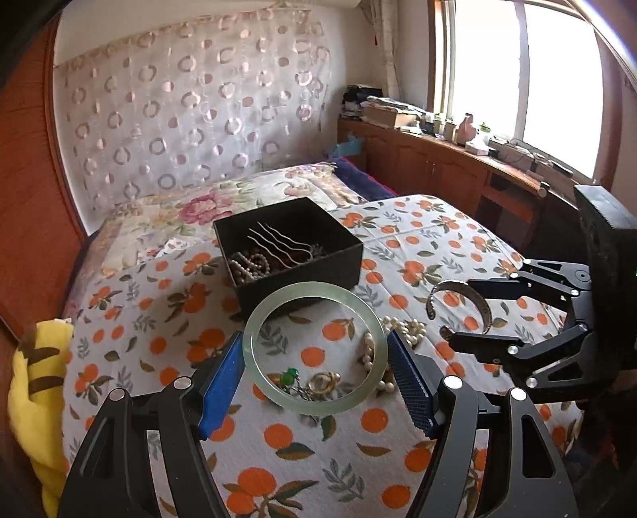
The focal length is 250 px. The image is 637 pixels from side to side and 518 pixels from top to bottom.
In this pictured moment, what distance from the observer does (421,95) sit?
151.7cm

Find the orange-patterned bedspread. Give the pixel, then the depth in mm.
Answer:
(418, 247), 328 mm

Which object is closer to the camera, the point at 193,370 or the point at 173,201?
the point at 193,370

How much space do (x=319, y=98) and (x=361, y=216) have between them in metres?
2.005

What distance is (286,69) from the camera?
1.503m

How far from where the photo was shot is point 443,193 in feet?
4.406

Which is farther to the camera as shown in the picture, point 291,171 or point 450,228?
point 291,171

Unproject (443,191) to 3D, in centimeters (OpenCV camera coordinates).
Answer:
(78.3, -49.9, 133.2)

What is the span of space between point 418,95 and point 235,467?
2.335 metres

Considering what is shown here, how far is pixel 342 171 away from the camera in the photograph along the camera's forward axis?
4.329 ft

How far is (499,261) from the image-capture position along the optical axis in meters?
0.305

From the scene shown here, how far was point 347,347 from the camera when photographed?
21.2 cm

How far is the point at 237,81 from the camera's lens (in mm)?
1424

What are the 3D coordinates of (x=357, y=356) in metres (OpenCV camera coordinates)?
(0.034, 0.074, 0.205)

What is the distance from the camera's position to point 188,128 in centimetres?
148.8

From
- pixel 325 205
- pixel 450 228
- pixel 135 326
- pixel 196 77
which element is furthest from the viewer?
pixel 196 77

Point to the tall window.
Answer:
[557,80]

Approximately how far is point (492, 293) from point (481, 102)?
1964 mm

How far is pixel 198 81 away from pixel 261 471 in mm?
2151

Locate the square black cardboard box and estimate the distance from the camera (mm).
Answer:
(295, 247), 306 mm
